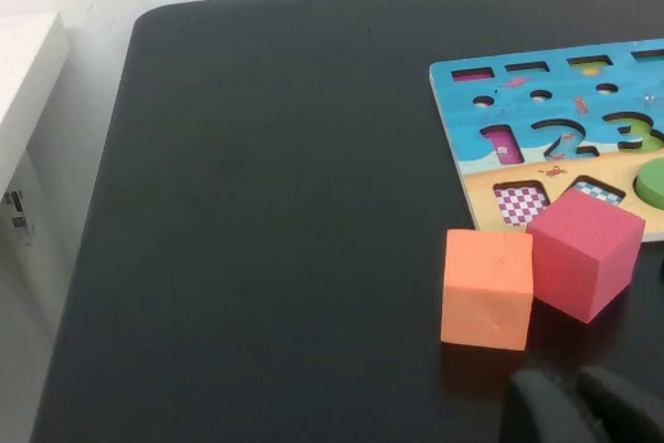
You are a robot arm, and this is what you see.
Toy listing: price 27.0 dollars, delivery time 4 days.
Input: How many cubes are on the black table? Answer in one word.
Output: two
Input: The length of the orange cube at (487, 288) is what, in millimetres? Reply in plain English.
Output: The estimate for the length of the orange cube at (487, 288) is 52 millimetres.
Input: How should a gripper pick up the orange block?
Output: grip it gently by opposite sides
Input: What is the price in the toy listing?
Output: 27.0 dollars
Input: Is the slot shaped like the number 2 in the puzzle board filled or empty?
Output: empty
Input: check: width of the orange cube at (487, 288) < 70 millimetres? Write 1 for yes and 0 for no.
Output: 1
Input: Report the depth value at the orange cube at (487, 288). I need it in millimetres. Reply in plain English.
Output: The distance from the camera to the orange cube at (487, 288) is 330 millimetres.
